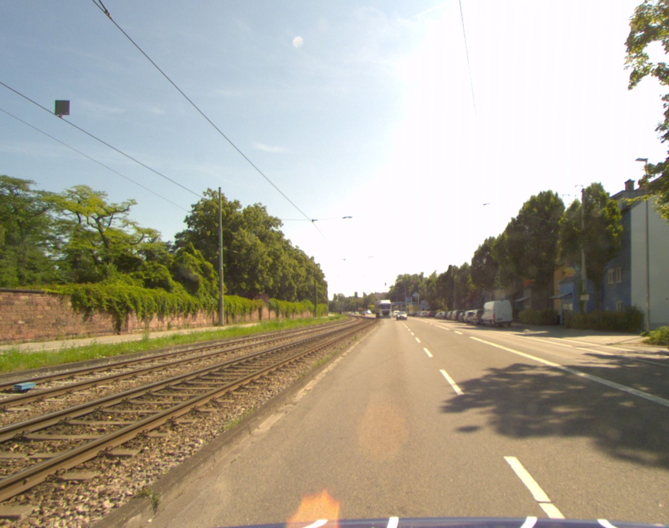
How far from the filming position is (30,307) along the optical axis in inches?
710

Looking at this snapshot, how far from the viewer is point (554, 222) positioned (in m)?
37.2

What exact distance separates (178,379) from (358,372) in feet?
14.6

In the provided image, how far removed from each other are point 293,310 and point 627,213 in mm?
48023

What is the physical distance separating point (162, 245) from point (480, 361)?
44054mm

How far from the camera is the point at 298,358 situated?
13354 millimetres

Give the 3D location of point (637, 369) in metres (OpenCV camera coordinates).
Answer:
(8.06, 2.76, 9.50)

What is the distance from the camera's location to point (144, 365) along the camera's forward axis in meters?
13.4

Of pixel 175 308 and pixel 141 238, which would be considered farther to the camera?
pixel 141 238

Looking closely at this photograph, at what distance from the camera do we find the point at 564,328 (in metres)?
29.8

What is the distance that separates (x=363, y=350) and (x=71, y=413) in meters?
10.6

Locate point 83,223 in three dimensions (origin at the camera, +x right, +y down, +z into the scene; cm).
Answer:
(-2740, -410, 5143)

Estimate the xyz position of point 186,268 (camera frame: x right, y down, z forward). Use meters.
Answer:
(-10.48, 0.51, 32.02)

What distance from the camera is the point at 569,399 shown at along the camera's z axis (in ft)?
21.0

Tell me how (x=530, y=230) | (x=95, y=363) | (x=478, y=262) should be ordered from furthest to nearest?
(x=478, y=262), (x=530, y=230), (x=95, y=363)

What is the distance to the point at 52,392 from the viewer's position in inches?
374

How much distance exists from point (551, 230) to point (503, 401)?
1408 inches

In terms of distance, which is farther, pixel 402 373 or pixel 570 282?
pixel 570 282

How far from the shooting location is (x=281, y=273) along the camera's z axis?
6682cm

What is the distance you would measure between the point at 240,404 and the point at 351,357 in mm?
6970

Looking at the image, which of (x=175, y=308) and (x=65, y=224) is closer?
(x=175, y=308)

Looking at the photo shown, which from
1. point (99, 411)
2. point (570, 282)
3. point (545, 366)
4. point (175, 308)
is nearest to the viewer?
point (99, 411)

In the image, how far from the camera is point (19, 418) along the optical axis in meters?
7.24
